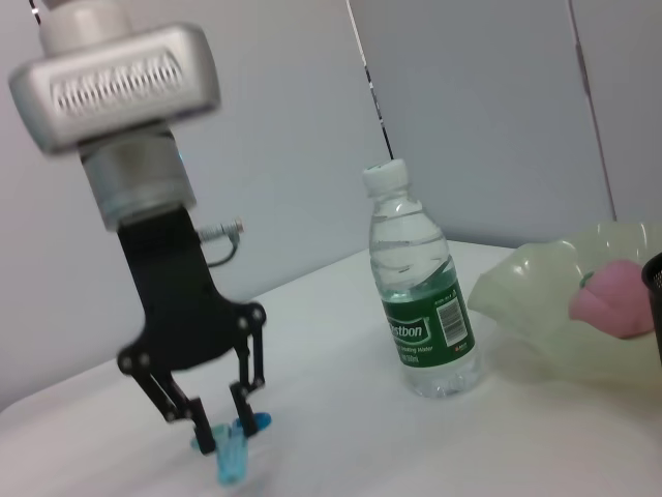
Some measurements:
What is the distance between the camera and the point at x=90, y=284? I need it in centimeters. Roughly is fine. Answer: 83 cm
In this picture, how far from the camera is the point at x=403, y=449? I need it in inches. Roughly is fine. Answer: 17 in
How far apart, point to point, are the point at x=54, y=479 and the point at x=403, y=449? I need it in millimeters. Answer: 317 mm
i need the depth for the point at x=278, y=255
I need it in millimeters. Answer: 927 mm
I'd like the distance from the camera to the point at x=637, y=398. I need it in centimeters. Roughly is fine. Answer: 40 cm
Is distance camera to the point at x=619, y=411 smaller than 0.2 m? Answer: no
